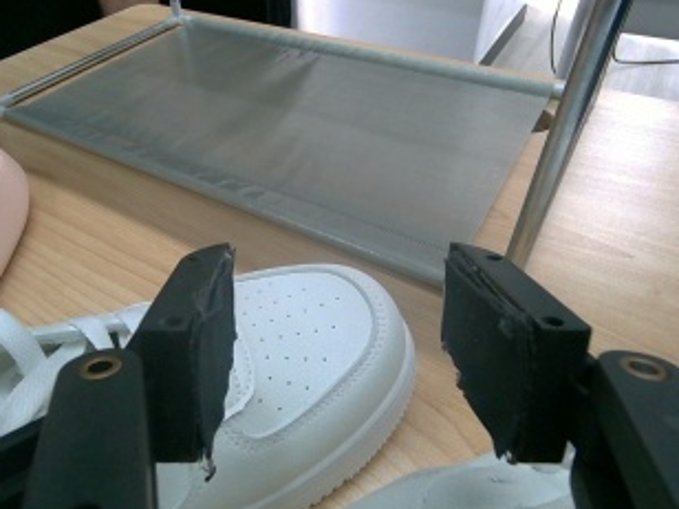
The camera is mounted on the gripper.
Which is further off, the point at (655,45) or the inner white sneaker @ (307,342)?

Probably the point at (655,45).

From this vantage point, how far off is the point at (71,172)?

Close to 35.8 centimetres.

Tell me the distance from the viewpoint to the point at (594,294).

27.5 centimetres, roughly.

